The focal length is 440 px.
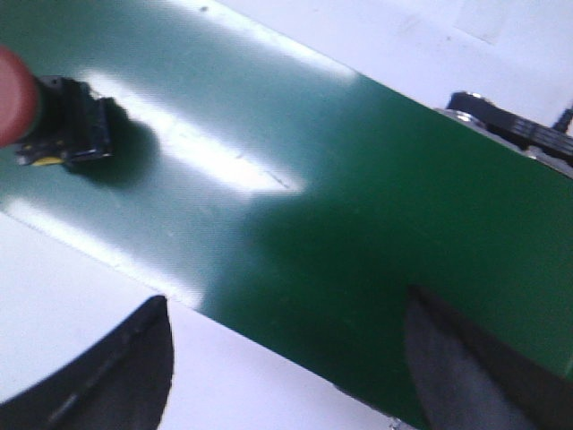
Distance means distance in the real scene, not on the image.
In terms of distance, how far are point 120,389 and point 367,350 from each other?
0.166m

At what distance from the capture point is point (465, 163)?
223 mm

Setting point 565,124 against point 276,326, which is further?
point 565,124

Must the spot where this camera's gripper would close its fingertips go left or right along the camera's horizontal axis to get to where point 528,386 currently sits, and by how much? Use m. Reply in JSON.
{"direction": "right", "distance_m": 0.035}

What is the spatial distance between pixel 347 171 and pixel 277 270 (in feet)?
0.203

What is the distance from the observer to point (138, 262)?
0.226 m

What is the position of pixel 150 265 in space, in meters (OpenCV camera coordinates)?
(-0.068, 0.031, 0.226)

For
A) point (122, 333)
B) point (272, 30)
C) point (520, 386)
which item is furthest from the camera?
point (272, 30)

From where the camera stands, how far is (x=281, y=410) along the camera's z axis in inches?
11.71

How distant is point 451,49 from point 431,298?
239 millimetres

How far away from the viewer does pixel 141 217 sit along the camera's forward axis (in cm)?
22.6

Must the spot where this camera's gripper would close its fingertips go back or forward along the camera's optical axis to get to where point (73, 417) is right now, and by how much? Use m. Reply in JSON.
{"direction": "back", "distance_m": 0.051}

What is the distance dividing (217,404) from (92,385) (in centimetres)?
24.8

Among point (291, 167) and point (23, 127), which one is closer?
point (23, 127)

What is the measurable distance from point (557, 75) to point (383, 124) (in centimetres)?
15.4

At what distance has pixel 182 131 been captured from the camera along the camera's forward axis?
22.5 centimetres

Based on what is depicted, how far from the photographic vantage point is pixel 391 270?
8.84 inches

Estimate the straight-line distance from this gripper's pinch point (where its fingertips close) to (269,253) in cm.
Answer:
10.9

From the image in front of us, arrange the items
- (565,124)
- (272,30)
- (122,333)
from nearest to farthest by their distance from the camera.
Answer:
(122,333)
(272,30)
(565,124)

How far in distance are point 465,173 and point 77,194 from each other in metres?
0.197

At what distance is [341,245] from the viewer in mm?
225

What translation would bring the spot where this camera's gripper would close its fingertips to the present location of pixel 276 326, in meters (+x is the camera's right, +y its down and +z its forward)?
(-0.007, 0.030, 0.109)

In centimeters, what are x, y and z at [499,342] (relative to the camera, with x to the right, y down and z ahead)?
(4.0, 2.6, 8.3)

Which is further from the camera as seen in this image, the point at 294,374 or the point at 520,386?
the point at 294,374

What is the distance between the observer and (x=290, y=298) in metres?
0.225

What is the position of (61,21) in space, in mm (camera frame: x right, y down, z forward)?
(-114, -93, 227)

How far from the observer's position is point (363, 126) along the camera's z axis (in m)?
0.224
